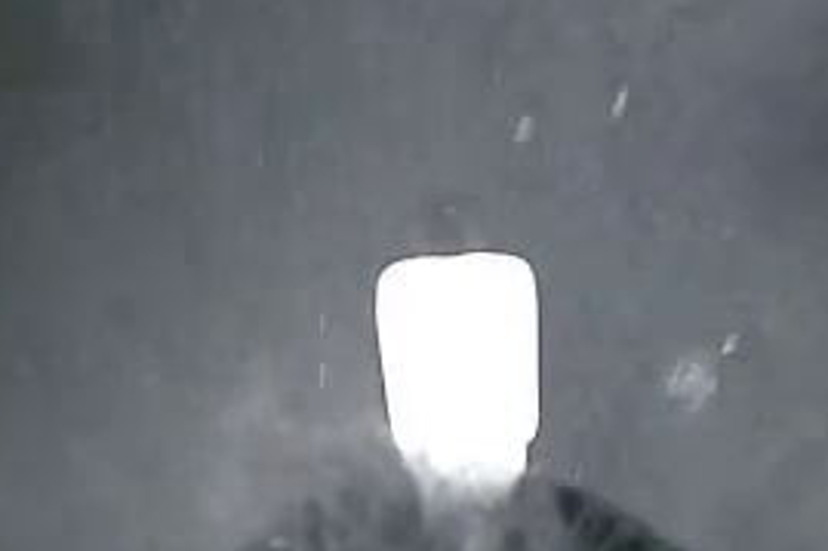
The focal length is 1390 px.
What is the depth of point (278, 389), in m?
0.22
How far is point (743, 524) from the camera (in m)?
0.23
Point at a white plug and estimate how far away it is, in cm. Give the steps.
Position in the image: (457, 355)
Endpoints: (458, 257), (458, 487)
Apparent span = 487 - 257 = 230 px
True span: about 2.1 cm
Depth = focal length * true span / apparent span = 1390 * 2.1 / 230 = 12.7 cm
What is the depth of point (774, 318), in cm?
20.9
